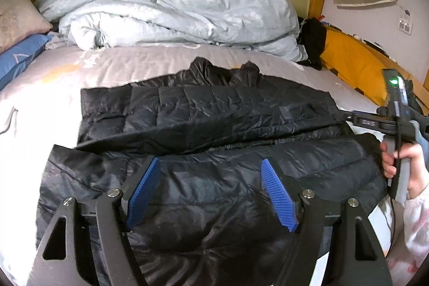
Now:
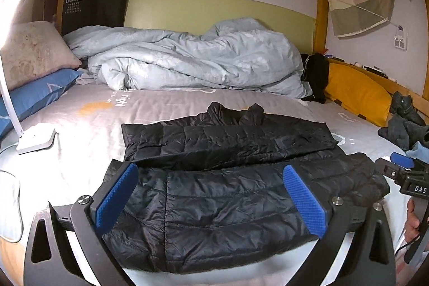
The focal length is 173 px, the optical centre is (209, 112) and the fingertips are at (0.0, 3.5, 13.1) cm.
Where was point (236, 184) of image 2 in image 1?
[235, 181]
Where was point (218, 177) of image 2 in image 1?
[206, 167]
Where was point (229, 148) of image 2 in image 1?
[222, 119]
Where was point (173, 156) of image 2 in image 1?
[139, 134]
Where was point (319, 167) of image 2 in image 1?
[338, 151]
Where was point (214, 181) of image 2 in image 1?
[200, 175]
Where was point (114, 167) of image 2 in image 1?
[54, 157]
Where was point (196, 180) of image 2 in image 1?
[171, 175]
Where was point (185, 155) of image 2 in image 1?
[155, 132]
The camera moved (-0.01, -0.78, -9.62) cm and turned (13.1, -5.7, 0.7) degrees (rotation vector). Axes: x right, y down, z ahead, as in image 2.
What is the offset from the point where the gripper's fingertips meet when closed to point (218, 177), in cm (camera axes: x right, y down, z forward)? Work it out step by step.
Match in image 1: (206, 167)
Lens distortion: small
Corrected for the turn = (206, 167) rotated by (-13.1, 5.7, -0.7) degrees = (225, 215)
Parallax in y = 215 − 177 = 38 px
Pixels from centre = 215 − 112 = 103 px
Depth = (focal length × move down − pixels from centre × move ahead) ÷ parallax = (173 × (-0.78) − 103 × (-9.62)) ÷ 38 = (-134.94 − (-990.86)) ÷ 38 = 855.92 ÷ 38 = 22.5 cm
Right of the camera ≈ 1.2 cm
Down from the camera ≈ 8.9 cm
From the fingertips = (right, down, depth) − fingertips = (1.2, 8.9, 22.5) − (0.0, 3.5, 13.1) = (1.2, 5.4, 9.4) cm
Would closing now pinch that exact spot? no
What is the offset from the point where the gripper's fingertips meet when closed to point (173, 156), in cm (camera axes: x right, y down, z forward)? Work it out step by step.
Match in image 1: (139, 134)
Lens distortion: too large to triangulate
Estimated depth ≈ 26.0 cm
Right of the camera ≈ -5.6 cm
Down from the camera ≈ 6.8 cm
From the fingertips = (right, down, depth) − fingertips = (-5.6, 6.8, 26.0) − (0.0, 3.5, 13.1) = (-5.6, 3.3, 12.9) cm
Would closing now pinch that exact spot? no
